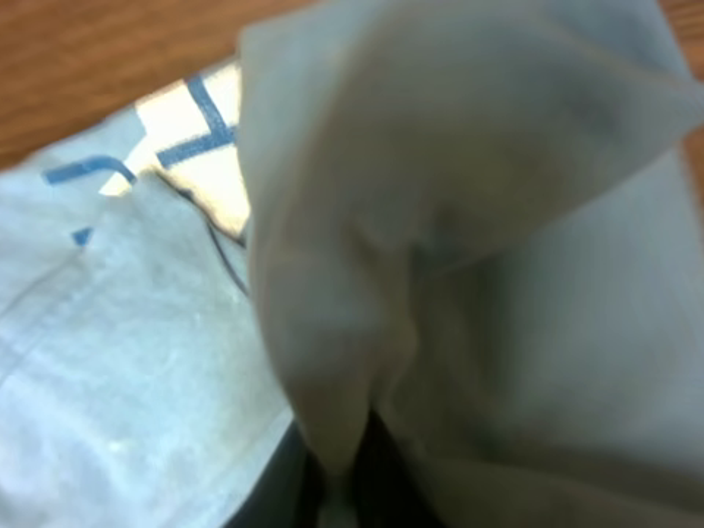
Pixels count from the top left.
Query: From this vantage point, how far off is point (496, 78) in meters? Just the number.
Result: 0.153
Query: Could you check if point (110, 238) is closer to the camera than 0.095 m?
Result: no
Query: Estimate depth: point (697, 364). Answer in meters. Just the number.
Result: 0.170
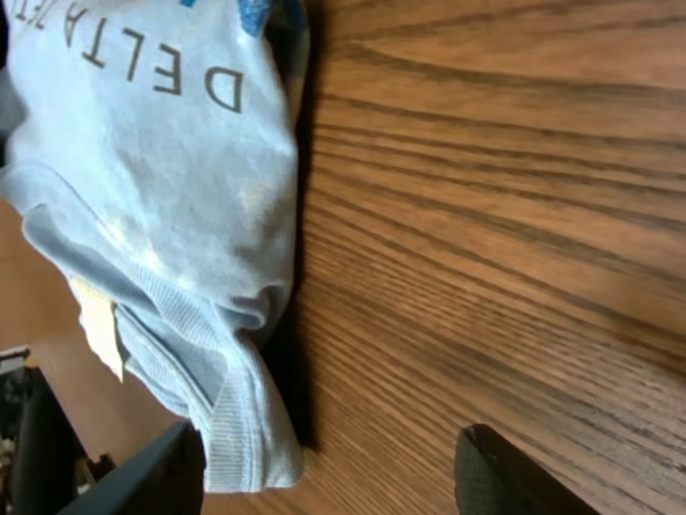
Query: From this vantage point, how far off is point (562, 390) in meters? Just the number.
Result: 0.115
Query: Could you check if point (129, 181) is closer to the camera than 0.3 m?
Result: yes
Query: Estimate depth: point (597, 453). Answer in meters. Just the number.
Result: 0.112
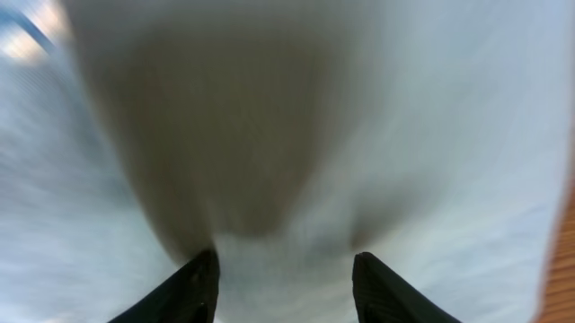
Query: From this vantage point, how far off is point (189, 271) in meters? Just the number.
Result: 0.075
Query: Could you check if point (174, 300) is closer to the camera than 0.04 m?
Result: no
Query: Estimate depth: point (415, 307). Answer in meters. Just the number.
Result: 0.059
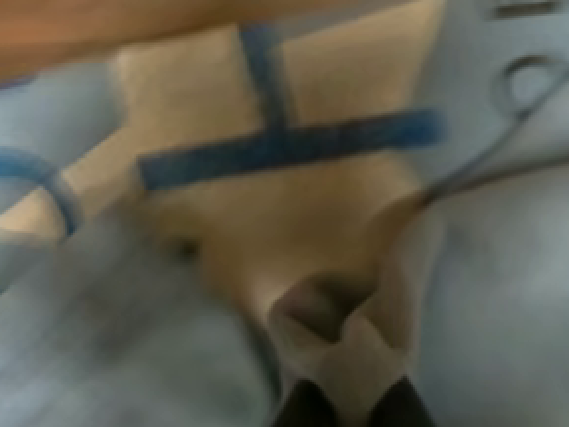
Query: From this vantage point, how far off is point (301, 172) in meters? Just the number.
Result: 0.118
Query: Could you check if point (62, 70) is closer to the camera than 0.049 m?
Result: no
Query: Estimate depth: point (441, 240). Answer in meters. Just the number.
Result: 0.117
